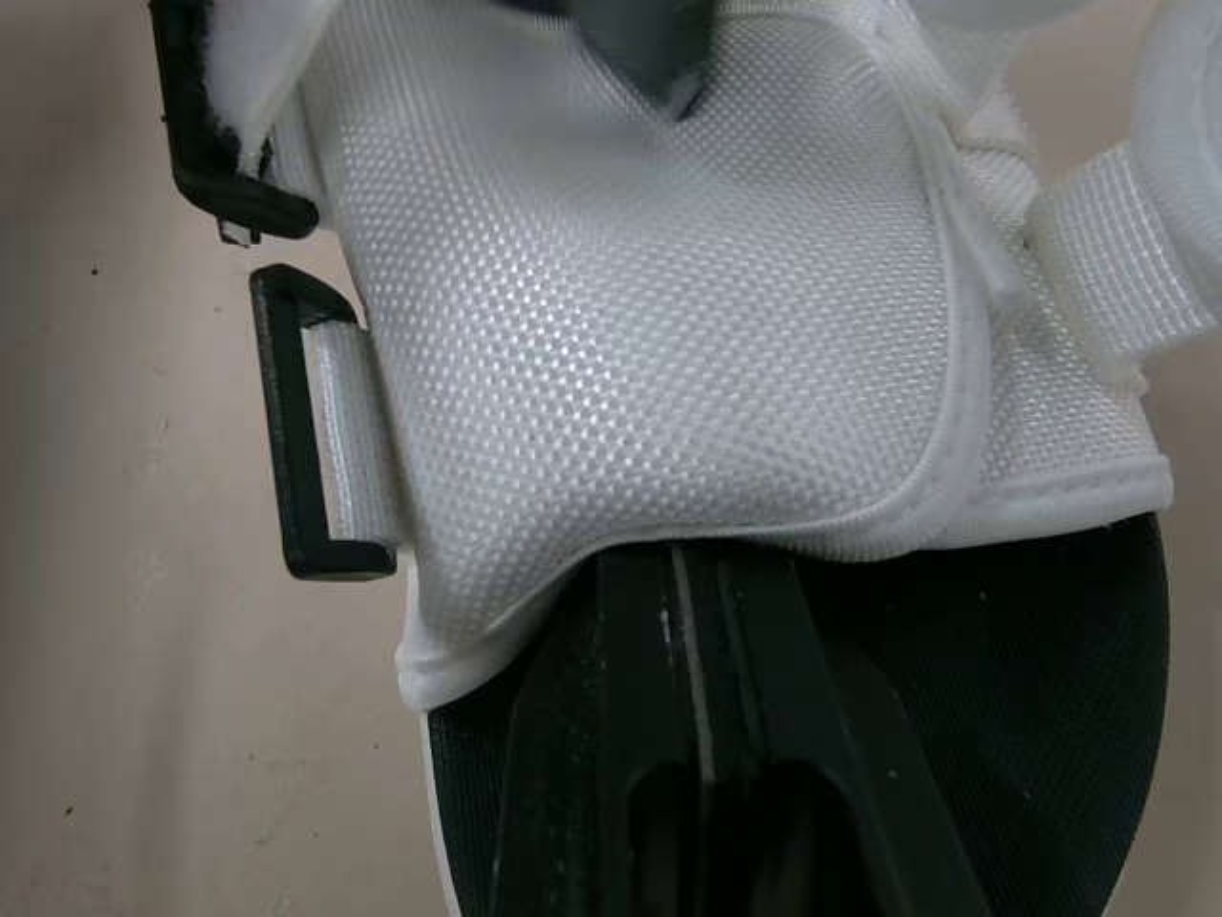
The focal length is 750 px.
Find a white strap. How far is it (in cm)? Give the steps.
Pixel: (1121, 287)
Endpoints: (1069, 176), (1157, 350)
Apparent size = sqrt((1157 - 1069)^2 + (350 - 176)^2) = 195 px
True size: about 2.4 cm
Distance from the camera = focal length * true size / apparent size = 750 * 2.4 / 195 = 9.2 cm
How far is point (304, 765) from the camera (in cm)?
11.7
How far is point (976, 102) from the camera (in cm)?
9.9
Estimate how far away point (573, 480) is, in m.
0.068
